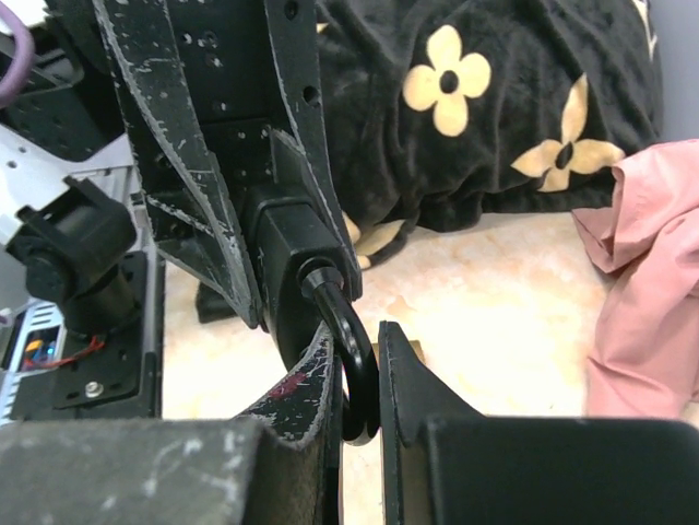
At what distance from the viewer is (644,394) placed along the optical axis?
15.30 inches

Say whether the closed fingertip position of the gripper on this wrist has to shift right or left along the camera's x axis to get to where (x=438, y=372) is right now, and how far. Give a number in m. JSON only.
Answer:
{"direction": "right", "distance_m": 0.079}

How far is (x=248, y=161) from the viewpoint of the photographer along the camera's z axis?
0.211 meters

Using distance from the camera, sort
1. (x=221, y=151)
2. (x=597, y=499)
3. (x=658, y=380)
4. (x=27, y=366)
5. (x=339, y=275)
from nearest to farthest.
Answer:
(x=597, y=499) < (x=339, y=275) < (x=221, y=151) < (x=658, y=380) < (x=27, y=366)

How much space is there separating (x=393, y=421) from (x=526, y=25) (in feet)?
1.878

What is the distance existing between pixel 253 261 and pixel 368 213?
1.224 feet

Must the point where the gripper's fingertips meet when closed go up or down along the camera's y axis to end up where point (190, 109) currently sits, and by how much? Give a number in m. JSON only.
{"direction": "up", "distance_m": 0.075}

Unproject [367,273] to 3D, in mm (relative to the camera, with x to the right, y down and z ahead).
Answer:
(22, 13, 549)

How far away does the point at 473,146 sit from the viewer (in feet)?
1.720

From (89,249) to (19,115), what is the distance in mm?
143

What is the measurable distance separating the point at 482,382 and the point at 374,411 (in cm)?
35.3

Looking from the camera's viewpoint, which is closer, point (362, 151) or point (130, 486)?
point (130, 486)

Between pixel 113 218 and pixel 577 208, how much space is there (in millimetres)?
554

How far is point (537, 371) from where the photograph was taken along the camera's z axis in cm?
44.3

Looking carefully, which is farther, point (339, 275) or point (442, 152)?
point (442, 152)

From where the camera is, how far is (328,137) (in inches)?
19.64

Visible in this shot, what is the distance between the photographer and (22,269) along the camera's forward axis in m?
0.563

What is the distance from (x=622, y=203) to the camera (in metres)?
0.424

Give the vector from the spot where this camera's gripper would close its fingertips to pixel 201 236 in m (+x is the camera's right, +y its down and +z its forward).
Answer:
(-0.066, -0.032, 0.047)

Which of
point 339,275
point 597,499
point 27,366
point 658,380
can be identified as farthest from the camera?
point 27,366

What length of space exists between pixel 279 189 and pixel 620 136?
0.555 metres

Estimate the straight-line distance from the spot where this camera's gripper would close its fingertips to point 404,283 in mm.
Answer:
391

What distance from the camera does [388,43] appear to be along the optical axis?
499mm

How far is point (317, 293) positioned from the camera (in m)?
0.137

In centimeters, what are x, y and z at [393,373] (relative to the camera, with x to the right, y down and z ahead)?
(0.9, 2.3, 9.8)

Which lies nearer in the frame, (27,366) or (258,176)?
(258,176)

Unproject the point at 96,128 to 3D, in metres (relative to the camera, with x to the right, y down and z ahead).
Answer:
(-0.145, -0.077, 0.281)
